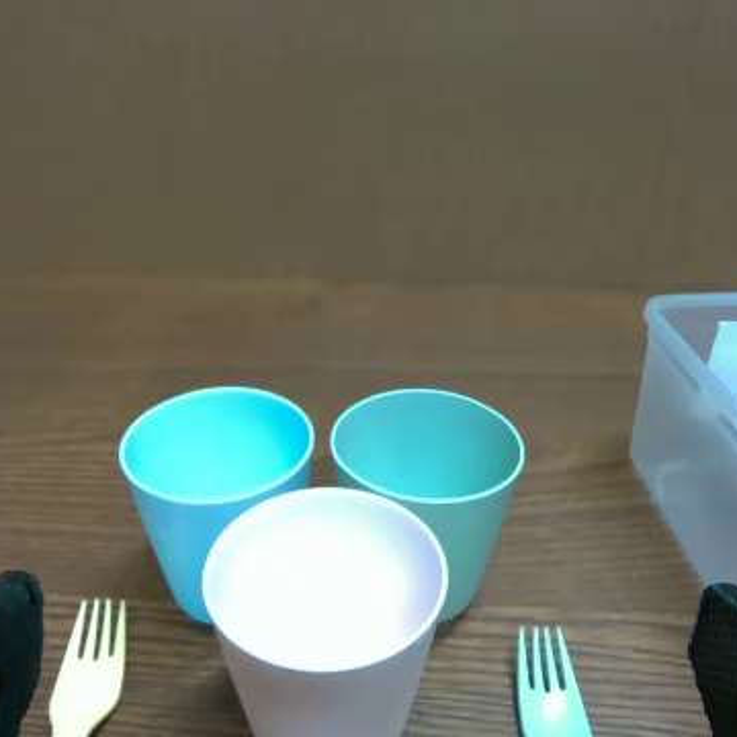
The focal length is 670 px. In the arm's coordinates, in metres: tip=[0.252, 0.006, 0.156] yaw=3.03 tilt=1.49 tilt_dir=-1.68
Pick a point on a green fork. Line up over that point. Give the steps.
Green fork: pixel (549, 705)
Spot straight below the gripper: below the image
Error right in the image ≈ 0.074 m
Error up in the image ≈ 0.091 m
Image right, in the arm's axes = (cos(yaw), sin(yaw)) = (cos(3.03), sin(3.03)) = (-0.994, 0.111)
Image up, in the arm's axes = (-sin(yaw), cos(yaw)) = (-0.111, -0.994)
Move = error right × image right + error up × image up = 0.074 × (-0.994, 0.111) + 0.091 × (-0.111, -0.994) = (-0.084, -0.082) m
Target = tip + move = (0.252, 0.006) + (-0.084, -0.082) = (0.168, -0.076) m
Distance to move = √((-0.084)² + (-0.082)²) = 0.117 m
Already lined up (within 0.02 m)? 0.117 ≥ 0.02, so no
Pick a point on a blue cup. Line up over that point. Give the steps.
Blue cup: pixel (218, 447)
Spot straight below the gripper: below the image
Error right in the image ≈ -0.067 m
Error up in the image ≈ 0.177 m
Image right, in the arm's axes = (cos(yaw), sin(yaw)) = (cos(3.03), sin(3.03)) = (-0.994, 0.111)
Image up, in the arm's axes = (-sin(yaw), cos(yaw)) = (-0.111, -0.994)
Move = error right × image right + error up × image up = -0.067 × (-0.994, 0.111) + 0.177 × (-0.111, -0.994) = (0.047, -0.183) m
Target = tip + move = (0.252, 0.006) + (0.047, -0.183) = (0.299, -0.177) m
Distance to move = √(0.047² + (-0.183)²) = 0.189 m
Already lined up (within 0.02 m)? 0.189 ≥ 0.02, so no
